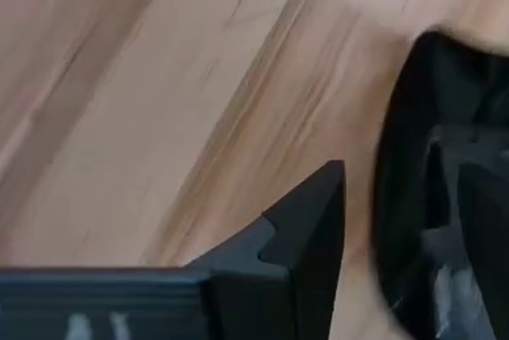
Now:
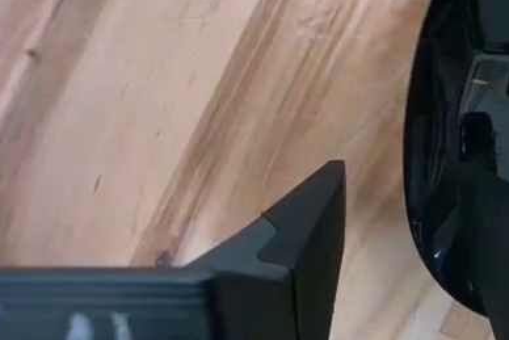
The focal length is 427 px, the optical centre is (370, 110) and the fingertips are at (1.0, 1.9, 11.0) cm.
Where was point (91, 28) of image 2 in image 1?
[92, 93]
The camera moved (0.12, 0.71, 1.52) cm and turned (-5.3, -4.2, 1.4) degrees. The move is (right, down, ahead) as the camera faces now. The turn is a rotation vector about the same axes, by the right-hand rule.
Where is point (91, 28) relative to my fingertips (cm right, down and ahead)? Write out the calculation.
In image 1: (92, 93)
Lens distortion: small
Without the rotation = (92, 93) rotated by (5.3, 4.2, -1.4) degrees = (132, 61)
Parallax in x = 132 - 91 = 41 px
Pixels from centre = 132 - 370 = -238 px
Depth = (focal length · move right - pixels from centre · move ahead) / parallax = (427 · 0.12 - (-238) · 1.52) / 41 = (51.24 - (-361.76)) / 41 = 413 / 41 = 10.1 cm
Right of the camera = (x - centre x) · depth / focal length = (91 - 370) · 10.1 / 427 = -6.6 cm
Down from the camera = (y - centre y) · depth / focal length = (28 - 110) · 10.1 / 427 = -1.9 cm
From the fingertips = (right, down, depth) - fingertips = (-6.6, -1.9, 10.1) - (1.0, 1.9, 11.0) = (-7.6, -3.8, -0.9) cm
Between the fingers? no
